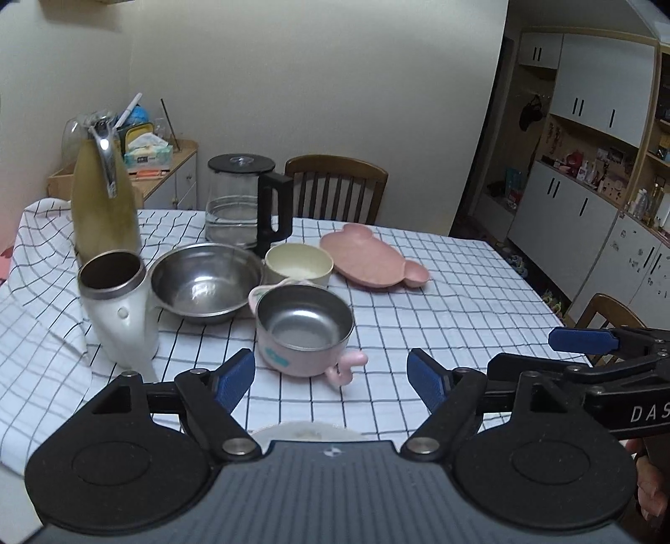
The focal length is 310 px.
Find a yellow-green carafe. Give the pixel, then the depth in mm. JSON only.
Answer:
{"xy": [105, 201], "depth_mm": 422}

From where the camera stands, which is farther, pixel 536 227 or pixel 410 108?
pixel 536 227

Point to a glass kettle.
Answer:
[243, 205]

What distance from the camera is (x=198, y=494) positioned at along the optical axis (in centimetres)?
4.3

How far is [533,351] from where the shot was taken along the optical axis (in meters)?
0.50

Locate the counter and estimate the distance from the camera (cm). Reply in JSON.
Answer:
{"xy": [440, 293], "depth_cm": 61.3}

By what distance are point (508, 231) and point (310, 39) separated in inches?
96.14

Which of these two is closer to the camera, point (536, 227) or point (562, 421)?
point (562, 421)

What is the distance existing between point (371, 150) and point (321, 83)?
37.8cm

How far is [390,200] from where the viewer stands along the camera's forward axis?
1468mm

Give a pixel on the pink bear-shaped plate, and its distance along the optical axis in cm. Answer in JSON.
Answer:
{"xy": [371, 262], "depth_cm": 65.2}

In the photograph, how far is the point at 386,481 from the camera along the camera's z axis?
4.9 cm

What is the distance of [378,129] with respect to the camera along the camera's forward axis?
49.42 inches

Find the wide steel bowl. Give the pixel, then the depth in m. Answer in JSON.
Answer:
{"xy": [207, 283], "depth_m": 0.505}

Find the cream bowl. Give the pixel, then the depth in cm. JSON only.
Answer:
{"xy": [300, 264], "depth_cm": 56.4}

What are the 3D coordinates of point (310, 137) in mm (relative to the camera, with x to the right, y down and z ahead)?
(-90, -606, 1243)

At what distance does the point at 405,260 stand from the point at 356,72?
94.3 cm

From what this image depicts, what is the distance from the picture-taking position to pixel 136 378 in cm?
8.5

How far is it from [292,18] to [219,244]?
3.488ft

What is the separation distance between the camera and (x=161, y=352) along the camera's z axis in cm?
37.8

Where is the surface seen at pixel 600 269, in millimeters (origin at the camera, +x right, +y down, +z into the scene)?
(1883, -66, 1589)

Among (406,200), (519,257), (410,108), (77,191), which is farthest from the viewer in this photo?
(519,257)

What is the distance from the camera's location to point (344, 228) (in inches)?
28.05
